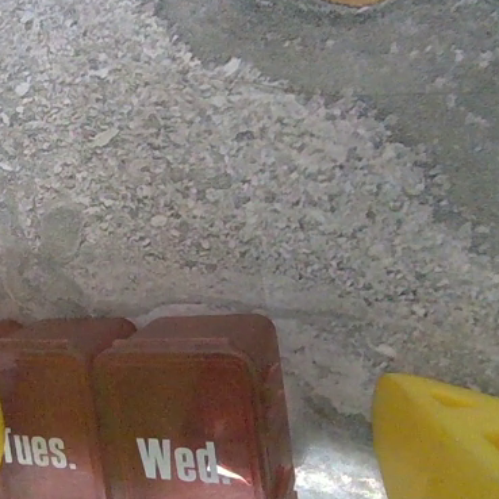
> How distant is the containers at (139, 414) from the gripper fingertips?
roughly 0.4 inches
